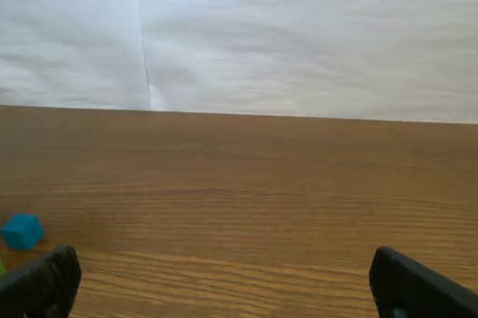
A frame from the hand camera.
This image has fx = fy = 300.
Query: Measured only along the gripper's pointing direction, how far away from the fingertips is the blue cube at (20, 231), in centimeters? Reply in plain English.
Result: Measured along the approach axis, the fingertips are short of the blue cube at (20, 231) by 16.9 centimeters.
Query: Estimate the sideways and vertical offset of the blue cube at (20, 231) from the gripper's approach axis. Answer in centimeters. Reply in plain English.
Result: The alignment correction needed for the blue cube at (20, 231) in the gripper frame is 21.7 centimeters left and 13.4 centimeters down.
